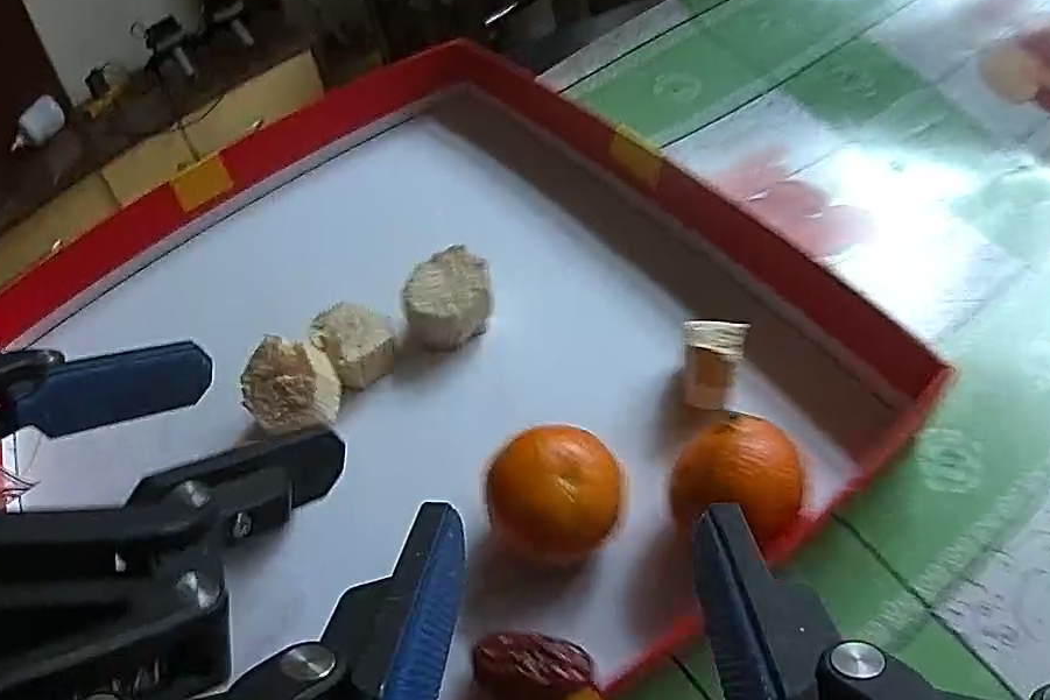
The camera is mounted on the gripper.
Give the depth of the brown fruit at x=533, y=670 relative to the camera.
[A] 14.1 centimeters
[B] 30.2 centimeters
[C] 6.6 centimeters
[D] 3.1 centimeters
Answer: [A] 14.1 centimeters
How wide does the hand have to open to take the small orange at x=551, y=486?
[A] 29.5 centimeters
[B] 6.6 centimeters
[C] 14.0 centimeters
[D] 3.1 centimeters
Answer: [D] 3.1 centimeters
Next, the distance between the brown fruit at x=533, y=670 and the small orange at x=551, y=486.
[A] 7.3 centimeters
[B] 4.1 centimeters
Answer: [B] 4.1 centimeters
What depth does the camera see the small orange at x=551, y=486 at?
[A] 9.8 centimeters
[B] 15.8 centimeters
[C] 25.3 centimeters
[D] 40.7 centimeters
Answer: [B] 15.8 centimeters
